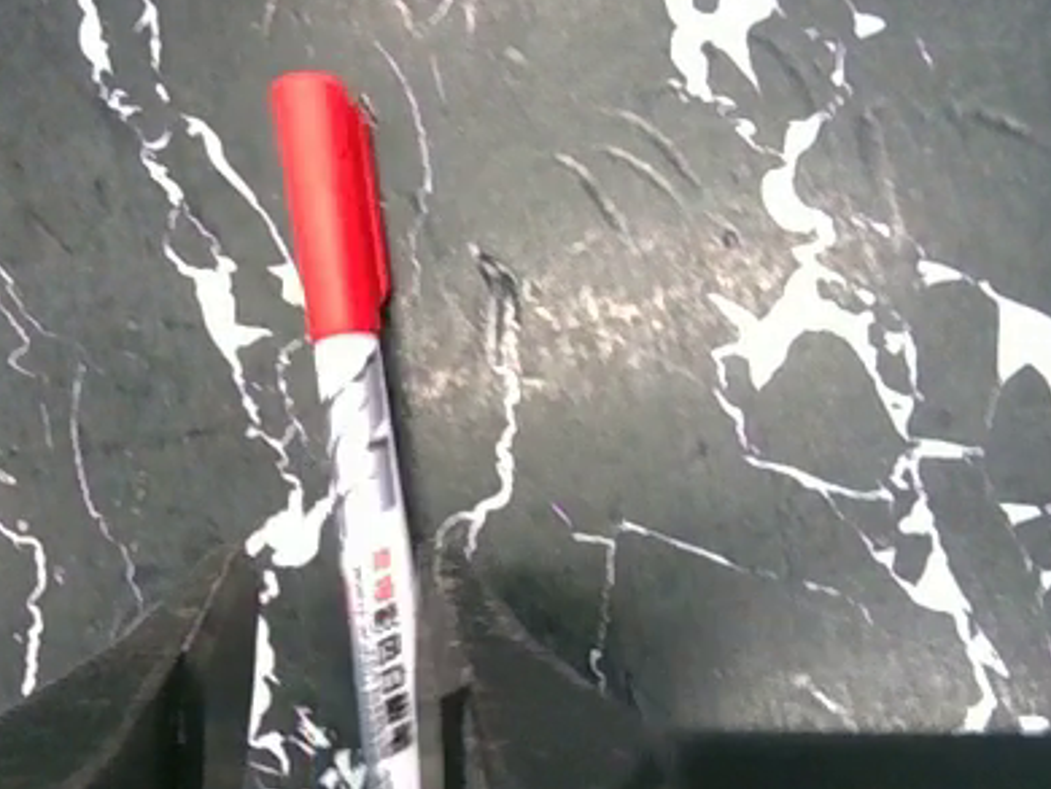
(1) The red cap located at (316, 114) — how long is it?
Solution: 4.2 cm
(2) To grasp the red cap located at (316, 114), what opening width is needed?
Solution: 1.4 cm
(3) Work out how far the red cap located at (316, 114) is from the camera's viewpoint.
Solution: 18.0 cm
